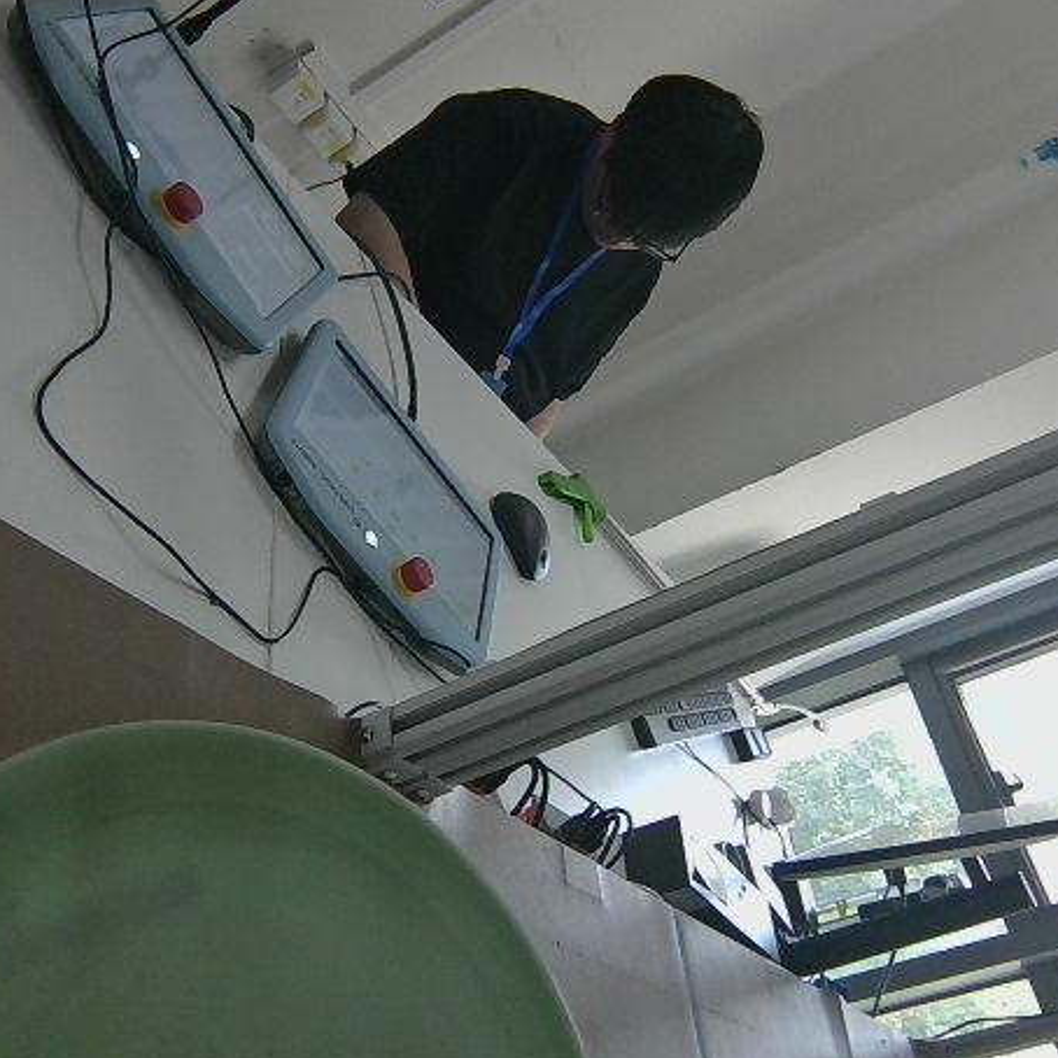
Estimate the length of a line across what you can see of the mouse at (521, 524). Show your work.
True size ~ 10.3 cm
Endpoints: (507, 492), (544, 575)
Size in pixels = sqrt((544 - 507)**2 + (575 - 492)**2) = 91 px
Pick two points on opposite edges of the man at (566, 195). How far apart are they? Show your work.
True size ~ 41.3 cm
Endpoints: (464, 93), (656, 284)
Size in pixels = sqrt((656 - 464)**2 + (284 - 93)**2) = 271 px
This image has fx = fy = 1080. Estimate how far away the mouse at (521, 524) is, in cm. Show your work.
Distance from the camera = focal length * true size / size in pixels = 1080 * 10.3 / 91 = 122.2 cm
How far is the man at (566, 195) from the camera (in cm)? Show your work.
Distance from the camera = focal length * true size / size in pixels = 1080 * 41.3 / 271 = 164.6 cm
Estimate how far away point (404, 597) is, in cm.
89.7
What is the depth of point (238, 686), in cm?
55.2
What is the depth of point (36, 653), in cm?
45.0
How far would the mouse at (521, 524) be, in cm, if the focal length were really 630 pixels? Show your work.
Distance from the camera = focal length * true size / size in pixels = 630 * 10.3 / 91 = 71.3 cm
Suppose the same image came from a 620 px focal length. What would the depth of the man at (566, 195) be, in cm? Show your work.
Distance from the camera = focal length * true size / size in pixels = 620 * 41.3 / 271 = 94.5 cm
